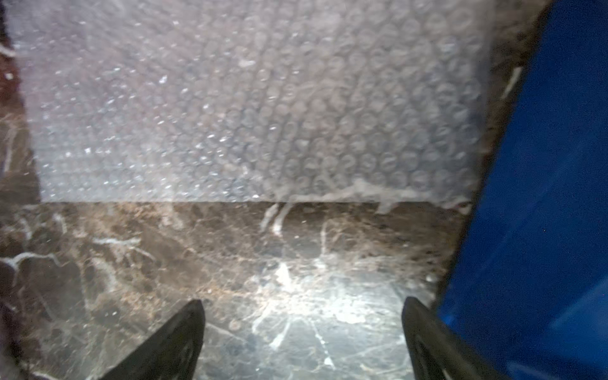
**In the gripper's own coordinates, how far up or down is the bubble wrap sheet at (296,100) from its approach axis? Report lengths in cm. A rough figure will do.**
Up: 8 centimeters.

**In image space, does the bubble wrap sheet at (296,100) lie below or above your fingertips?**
Above.

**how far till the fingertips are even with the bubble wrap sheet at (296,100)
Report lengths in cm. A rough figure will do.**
6 centimeters.

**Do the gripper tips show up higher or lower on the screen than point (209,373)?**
Higher.

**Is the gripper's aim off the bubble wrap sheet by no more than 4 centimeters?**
Nope.

